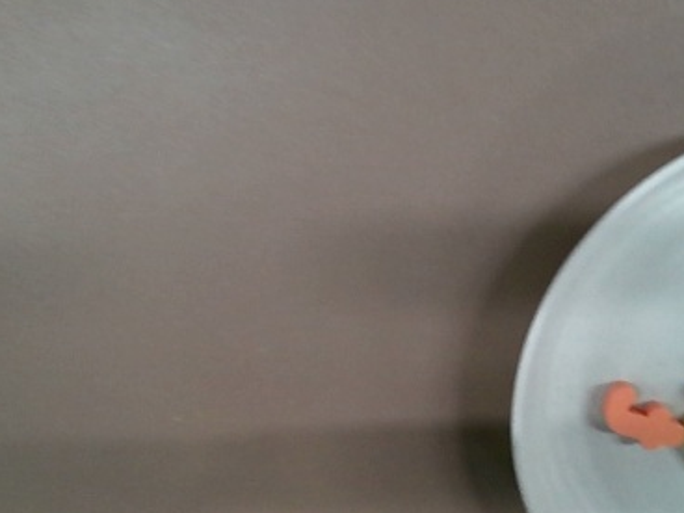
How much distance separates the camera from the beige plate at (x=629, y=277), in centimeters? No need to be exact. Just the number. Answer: 25
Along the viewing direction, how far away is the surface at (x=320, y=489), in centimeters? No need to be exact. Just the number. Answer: 28
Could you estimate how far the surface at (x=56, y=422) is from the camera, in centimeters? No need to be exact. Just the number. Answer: 28
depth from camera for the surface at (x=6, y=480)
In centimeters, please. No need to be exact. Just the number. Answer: 28
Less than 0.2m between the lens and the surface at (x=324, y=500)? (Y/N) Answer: N
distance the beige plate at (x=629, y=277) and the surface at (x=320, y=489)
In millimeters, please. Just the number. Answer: 140
